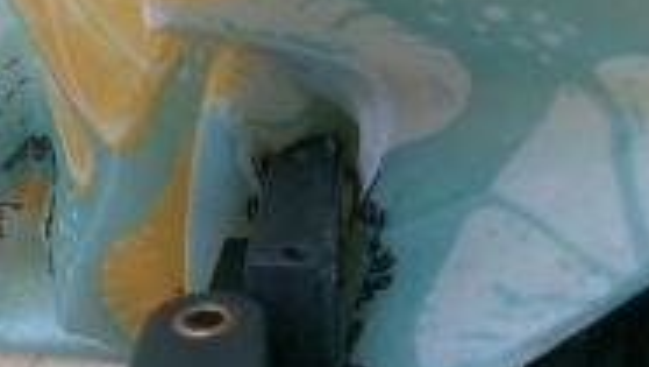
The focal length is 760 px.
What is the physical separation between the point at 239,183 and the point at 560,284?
0.04m

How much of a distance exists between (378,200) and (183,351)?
0.03 meters

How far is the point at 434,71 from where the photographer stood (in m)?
0.07

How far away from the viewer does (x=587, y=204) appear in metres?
0.07

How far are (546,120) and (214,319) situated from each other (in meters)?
0.04

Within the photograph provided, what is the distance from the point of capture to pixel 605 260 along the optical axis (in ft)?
0.22

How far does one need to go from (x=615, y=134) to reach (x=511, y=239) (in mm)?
14

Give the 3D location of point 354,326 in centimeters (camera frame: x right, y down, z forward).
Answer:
(0.3, 1.5, 8.0)

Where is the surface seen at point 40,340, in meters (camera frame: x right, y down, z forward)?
(-0.051, 0.028, 0.139)

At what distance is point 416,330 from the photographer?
7.6cm

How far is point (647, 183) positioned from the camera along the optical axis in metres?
0.06

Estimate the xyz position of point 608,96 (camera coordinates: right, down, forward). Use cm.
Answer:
(2.3, -0.7, 6.1)

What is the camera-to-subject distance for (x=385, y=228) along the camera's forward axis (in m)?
0.08

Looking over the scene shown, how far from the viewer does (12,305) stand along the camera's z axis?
0.14 metres

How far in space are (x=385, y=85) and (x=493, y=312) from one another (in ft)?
0.08

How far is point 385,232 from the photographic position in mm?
78

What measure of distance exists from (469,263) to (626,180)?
1.7 cm

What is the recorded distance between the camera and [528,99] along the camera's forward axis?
6.5 centimetres
